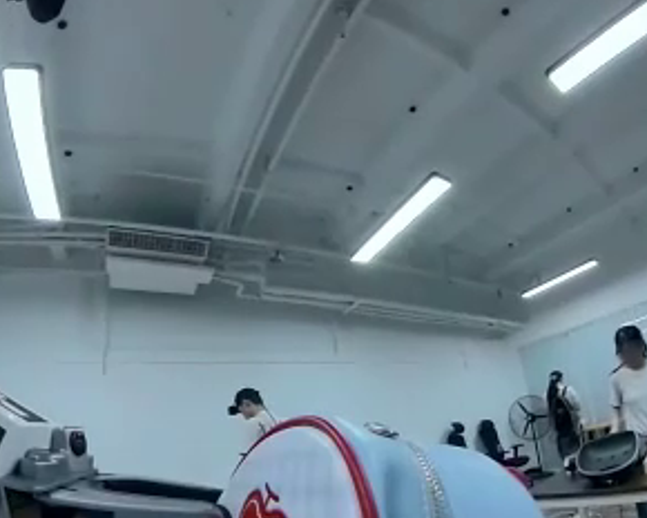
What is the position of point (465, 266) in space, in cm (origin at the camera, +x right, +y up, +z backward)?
(231.1, -5.7, -531.3)

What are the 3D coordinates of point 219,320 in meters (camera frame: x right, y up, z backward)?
(-1.169, -0.650, -3.679)

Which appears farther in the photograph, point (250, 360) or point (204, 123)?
point (250, 360)

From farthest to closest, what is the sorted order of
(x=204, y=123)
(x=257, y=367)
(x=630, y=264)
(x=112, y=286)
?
(x=630, y=264), (x=257, y=367), (x=112, y=286), (x=204, y=123)

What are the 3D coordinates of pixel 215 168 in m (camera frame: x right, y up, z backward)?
(-0.919, 0.794, -2.937)

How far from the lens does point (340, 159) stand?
10.973 feet

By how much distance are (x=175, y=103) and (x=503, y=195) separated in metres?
3.637

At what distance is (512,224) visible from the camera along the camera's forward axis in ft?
14.868

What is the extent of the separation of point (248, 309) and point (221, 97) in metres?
2.289

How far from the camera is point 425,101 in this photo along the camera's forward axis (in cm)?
285.0

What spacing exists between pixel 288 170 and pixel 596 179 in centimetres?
382.6

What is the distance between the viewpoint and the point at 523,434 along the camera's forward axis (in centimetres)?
462.1

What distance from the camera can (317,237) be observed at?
14.381 ft

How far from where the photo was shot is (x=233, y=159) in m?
2.867

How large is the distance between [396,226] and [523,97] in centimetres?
169.6

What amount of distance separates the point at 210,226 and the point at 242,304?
969 millimetres

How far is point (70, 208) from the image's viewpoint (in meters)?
2.976

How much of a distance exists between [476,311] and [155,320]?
187.30 inches

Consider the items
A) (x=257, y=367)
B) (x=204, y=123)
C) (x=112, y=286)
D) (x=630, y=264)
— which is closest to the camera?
(x=204, y=123)

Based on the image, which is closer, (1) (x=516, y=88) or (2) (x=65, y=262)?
(1) (x=516, y=88)

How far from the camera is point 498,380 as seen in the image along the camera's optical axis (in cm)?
514.0

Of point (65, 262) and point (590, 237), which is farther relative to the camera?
point (590, 237)

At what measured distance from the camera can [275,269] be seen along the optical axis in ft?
13.274
